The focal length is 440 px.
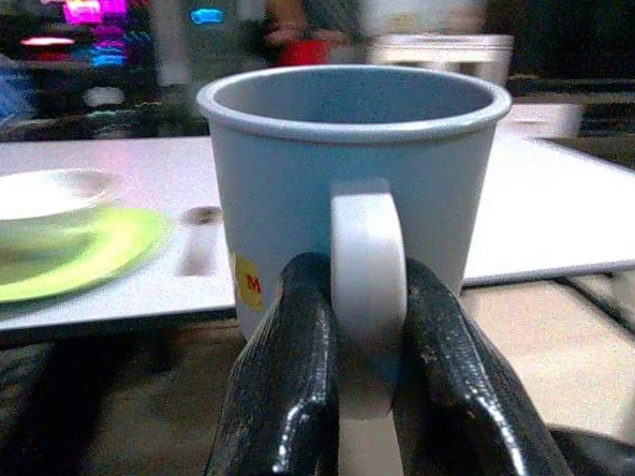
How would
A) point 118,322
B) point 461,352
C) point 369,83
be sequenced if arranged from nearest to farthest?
point 461,352
point 369,83
point 118,322

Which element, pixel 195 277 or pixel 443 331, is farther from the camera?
pixel 195 277

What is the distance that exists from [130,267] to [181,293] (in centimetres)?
7.4

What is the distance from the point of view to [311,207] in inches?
3.76

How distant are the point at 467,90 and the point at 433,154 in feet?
0.16

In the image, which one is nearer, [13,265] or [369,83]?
[369,83]

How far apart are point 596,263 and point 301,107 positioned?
0.41 meters

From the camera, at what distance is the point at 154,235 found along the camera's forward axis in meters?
0.46

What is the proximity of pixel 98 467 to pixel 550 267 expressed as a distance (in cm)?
100.0

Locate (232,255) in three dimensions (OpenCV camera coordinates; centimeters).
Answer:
(-2.5, 0.5, 13.0)

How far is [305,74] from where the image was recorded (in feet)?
0.49

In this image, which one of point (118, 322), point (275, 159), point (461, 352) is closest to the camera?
point (461, 352)

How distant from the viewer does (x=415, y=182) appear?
92 millimetres

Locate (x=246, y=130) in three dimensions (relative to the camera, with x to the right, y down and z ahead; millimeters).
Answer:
(-16, -24, 95)

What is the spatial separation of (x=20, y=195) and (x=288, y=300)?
1.649ft

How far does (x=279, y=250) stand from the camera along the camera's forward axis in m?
0.11

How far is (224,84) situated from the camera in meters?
0.13

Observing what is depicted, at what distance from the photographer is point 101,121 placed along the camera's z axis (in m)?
1.17

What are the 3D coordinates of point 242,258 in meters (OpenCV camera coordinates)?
(-0.021, 0.006, 0.123)

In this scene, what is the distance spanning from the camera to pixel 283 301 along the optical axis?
73mm

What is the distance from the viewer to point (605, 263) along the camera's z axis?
43.2cm

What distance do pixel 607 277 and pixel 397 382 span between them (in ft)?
1.46

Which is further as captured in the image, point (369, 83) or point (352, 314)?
point (369, 83)
